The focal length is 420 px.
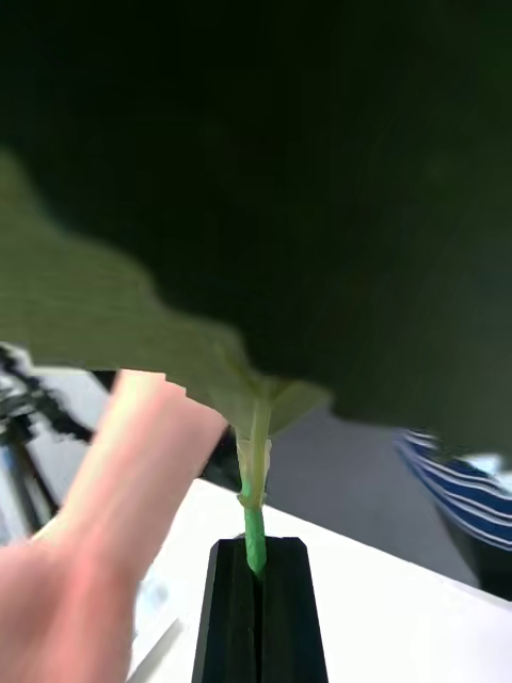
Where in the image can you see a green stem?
[254,522]

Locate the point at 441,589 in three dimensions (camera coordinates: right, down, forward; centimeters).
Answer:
(21.6, 27.9, 46.9)

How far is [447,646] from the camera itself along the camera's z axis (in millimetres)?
423

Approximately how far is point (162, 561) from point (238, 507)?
14.9 centimetres

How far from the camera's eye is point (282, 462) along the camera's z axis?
184.0 centimetres

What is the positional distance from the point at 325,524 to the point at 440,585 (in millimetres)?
1062

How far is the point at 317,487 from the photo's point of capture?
163.2cm

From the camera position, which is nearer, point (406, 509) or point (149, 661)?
point (149, 661)

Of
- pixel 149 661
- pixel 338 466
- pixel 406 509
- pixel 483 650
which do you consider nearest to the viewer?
pixel 483 650

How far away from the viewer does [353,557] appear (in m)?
0.548

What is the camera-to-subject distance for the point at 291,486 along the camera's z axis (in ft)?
5.558

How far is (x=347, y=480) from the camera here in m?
1.596

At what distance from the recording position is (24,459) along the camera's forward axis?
1089mm

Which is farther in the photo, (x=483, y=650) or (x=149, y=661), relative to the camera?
(x=149, y=661)

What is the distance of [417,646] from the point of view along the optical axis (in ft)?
1.419

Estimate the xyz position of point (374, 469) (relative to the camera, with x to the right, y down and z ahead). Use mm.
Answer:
(471, 478, 1585)

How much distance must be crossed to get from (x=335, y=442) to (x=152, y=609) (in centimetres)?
130.6

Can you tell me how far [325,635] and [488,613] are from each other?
17.7cm
